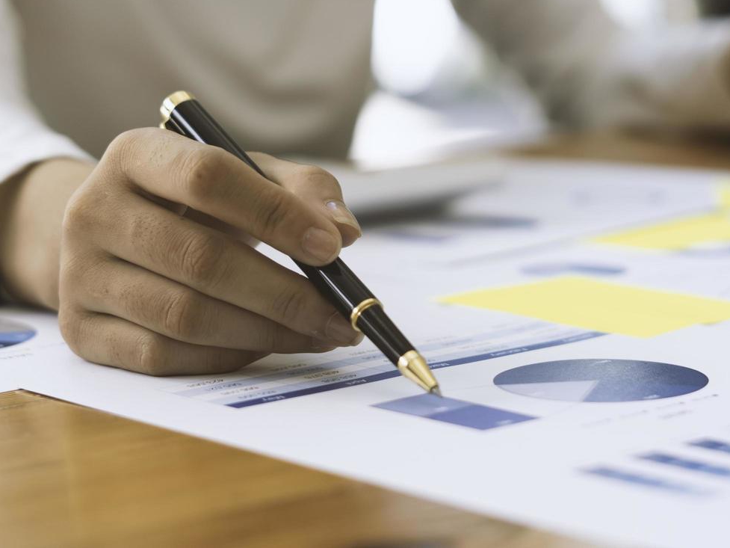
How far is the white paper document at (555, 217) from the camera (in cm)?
113.3
